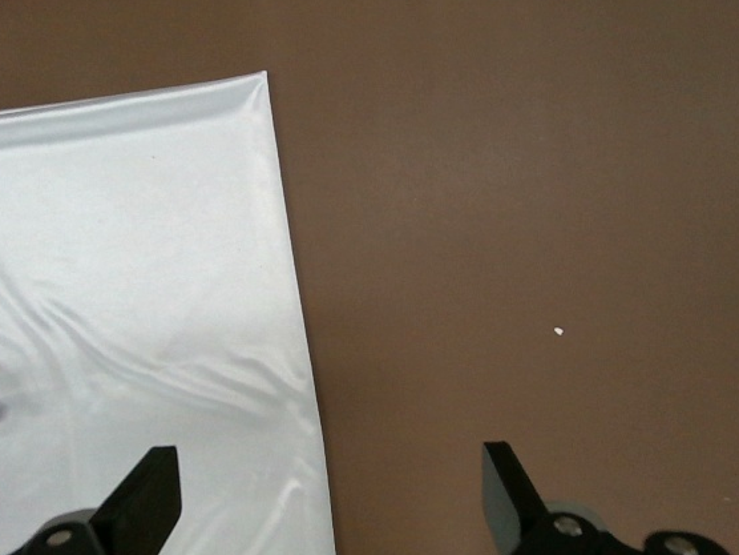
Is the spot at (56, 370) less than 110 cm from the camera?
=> Yep
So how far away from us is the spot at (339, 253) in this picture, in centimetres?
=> 61.4 cm
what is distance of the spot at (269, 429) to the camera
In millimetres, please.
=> 629 mm
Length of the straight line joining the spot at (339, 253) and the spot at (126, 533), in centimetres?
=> 50.4 cm
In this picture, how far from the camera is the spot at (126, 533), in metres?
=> 0.118 m
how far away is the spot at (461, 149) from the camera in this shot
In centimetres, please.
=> 60.3 cm
